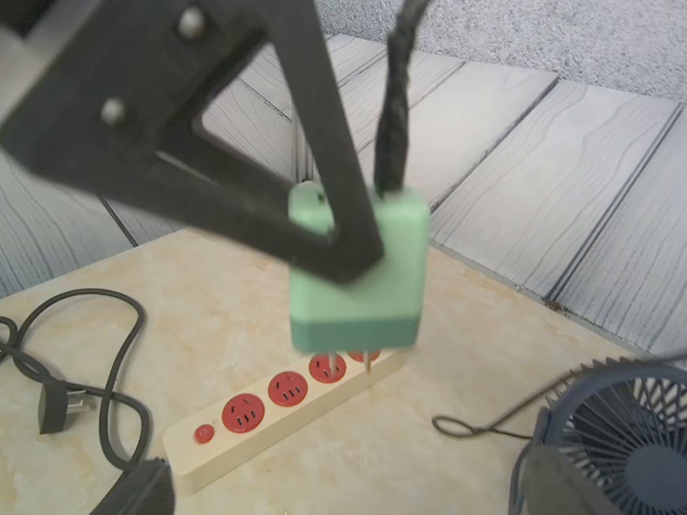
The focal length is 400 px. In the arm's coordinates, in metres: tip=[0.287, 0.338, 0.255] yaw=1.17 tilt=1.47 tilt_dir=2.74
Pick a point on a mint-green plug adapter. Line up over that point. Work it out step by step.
Mint-green plug adapter: at (352, 291)
Going straight down, the gripper lands: below the picture
Error right in the picture ~ 0.004 m
Error up in the picture ~ 0.034 m
Picture right, in the arm's axes = (cos(yaw), sin(yaw)) = (cos(1.17), sin(1.17)) = (0.390, 0.921)
Picture up, in the arm's axes = (-sin(yaw), cos(yaw)) = (-0.921, 0.390)
Move = error right * picture right + error up * picture up = 0.004 * (0.390, 0.921) + 0.034 * (-0.921, 0.390) = (-0.030, 0.017) m
New position = tip + move = (0.287, 0.338) + (-0.030, 0.017) = (0.257, 0.355) m
Length of the move = sqrt((-0.030)**2 + 0.017**2) = 0.034 m
Lined up already (within 0.02 m)? 0.034 >= 0.02, so no
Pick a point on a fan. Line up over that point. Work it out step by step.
Fan: at (660, 474)
Going straight down, the gripper lands: below the picture
Error right in the picture ~ 0.212 m
Error up in the picture ~ 0.088 m
Picture right, in the arm's axes = (cos(yaw), sin(yaw)) = (cos(1.17), sin(1.17)) = (0.390, 0.921)
Picture up, in the arm's axes = (-sin(yaw), cos(yaw)) = (-0.921, 0.390)
Move = error right * picture right + error up * picture up = 0.212 * (0.390, 0.921) + 0.088 * (-0.921, 0.390) = (0.002, 0.230) m
New position = tip + move = (0.287, 0.338) + (0.002, 0.230) = (0.289, 0.568) m
Length of the move = sqrt(0.002**2 + 0.230**2) = 0.230 m
Lined up already (within 0.02 m)? 0.230 >= 0.02, so no
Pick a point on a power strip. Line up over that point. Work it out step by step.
Power strip: at (278, 415)
Going straight down, the gripper lands: below the picture
Error right in the picture ~ -0.042 m
Error up in the picture ~ 0.167 m
Picture right, in the arm's axes = (cos(yaw), sin(yaw)) = (cos(1.17), sin(1.17)) = (0.390, 0.921)
Picture up, in the arm's axes = (-sin(yaw), cos(yaw)) = (-0.921, 0.390)
Move = error right * picture right + error up * picture up = -0.042 * (0.390, 0.921) + 0.167 * (-0.921, 0.390) = (-0.170, 0.026) m
New position = tip + move = (0.287, 0.338) + (-0.170, 0.026) = (0.117, 0.364) m
Length of the move = sqrt((-0.170)**2 + 0.026**2) = 0.172 m
Lined up already (within 0.02 m)? 0.172 >= 0.02, so no
